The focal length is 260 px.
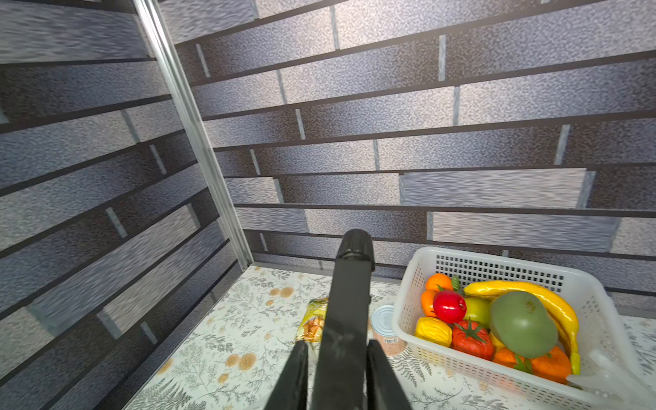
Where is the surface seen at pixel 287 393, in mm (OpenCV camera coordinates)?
(-11, 49, 70)

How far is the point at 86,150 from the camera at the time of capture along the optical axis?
0.53 metres

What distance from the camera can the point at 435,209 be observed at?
2.035 feet

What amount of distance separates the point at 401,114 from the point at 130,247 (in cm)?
67.9

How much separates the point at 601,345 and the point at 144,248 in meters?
0.94

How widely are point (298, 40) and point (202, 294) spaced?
2.338ft

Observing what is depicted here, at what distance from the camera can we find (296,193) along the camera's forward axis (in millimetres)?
748

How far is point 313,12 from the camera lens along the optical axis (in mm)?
530

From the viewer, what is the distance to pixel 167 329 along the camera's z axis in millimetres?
691

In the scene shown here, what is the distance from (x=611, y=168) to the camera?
462 mm

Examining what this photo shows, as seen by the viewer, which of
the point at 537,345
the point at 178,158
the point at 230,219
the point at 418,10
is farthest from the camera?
the point at 230,219

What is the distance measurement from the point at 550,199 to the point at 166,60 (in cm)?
94.3

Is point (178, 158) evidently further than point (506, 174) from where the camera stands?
Yes

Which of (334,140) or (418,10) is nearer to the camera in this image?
(418,10)

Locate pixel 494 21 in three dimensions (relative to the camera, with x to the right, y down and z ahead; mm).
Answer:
(287, -294, 438)

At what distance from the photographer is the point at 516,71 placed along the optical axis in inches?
17.94

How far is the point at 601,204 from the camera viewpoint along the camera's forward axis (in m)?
0.49
